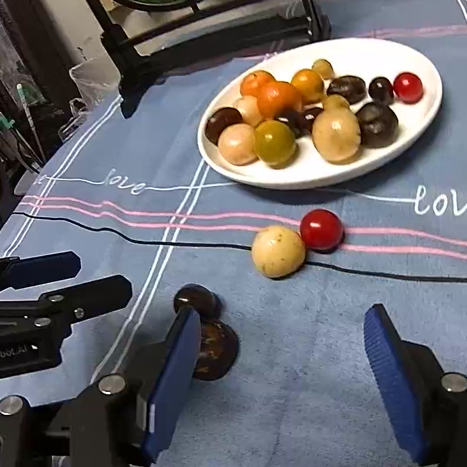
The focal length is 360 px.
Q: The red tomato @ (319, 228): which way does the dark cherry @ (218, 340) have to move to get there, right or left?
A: right
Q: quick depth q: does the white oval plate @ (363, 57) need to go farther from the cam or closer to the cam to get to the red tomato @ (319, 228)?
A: closer
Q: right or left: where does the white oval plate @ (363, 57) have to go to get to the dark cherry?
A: left
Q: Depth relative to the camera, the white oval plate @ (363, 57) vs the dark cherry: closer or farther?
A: farther
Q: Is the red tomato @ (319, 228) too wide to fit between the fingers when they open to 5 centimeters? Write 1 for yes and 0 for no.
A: 0
